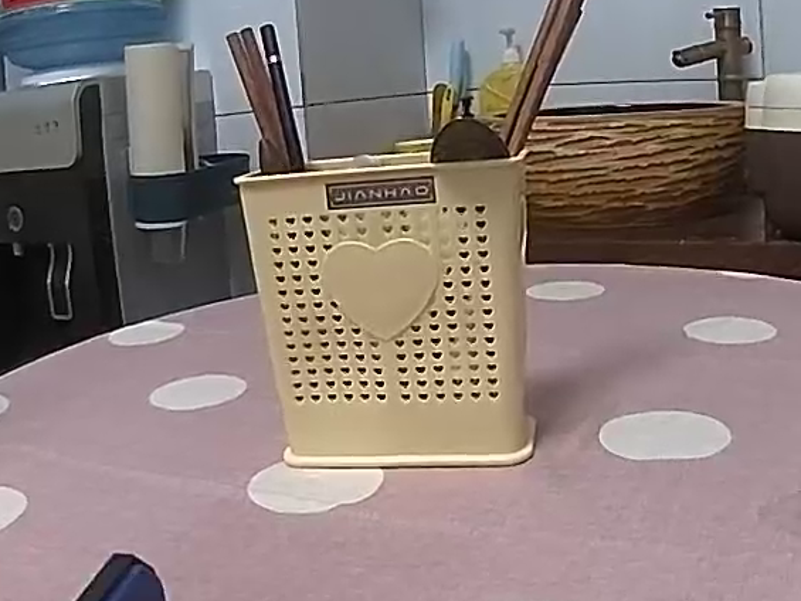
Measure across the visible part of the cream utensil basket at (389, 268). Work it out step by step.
Actual size ≈ 13.2 cm
Edges: (265, 317), (525, 307)
Size in pixels = √((525 − 265)² + (317 − 307)²) = 260 px
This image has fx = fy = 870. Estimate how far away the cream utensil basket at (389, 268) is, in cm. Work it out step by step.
Depth = focal length × actual size / size in pixels = 870 × 13.2 / 260 = 44.2 cm
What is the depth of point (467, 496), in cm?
40.9
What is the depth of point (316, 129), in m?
1.213
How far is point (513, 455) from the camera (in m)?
0.444
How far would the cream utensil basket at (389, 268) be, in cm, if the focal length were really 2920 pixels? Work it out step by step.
Depth = focal length × actual size / size in pixels = 2920 × 13.2 / 260 = 148.2 cm
